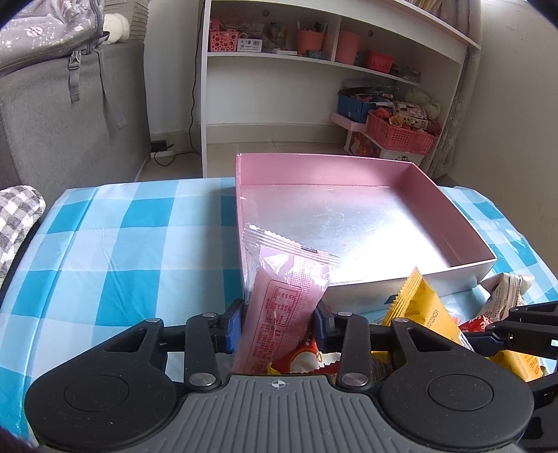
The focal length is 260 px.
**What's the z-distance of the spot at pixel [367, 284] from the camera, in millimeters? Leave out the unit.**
171

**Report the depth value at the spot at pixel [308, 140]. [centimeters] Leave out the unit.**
125.0

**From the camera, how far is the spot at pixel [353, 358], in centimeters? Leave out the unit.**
6.9

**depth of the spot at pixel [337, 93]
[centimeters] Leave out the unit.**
110.3

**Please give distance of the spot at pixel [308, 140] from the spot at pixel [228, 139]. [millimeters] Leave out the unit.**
403

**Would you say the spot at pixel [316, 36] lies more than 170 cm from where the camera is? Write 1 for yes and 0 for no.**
0

